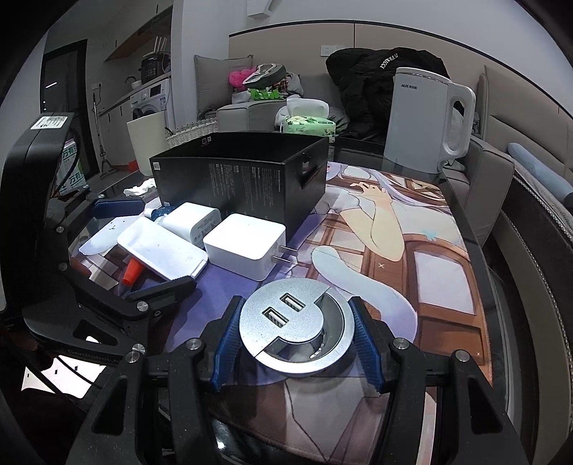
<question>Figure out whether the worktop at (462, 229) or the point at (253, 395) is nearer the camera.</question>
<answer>the point at (253, 395)</answer>
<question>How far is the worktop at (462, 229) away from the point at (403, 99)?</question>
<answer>30.3 cm</answer>
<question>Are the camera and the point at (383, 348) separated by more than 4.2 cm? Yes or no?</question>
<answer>yes</answer>
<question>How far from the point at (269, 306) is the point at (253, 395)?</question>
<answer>5.1 cm</answer>
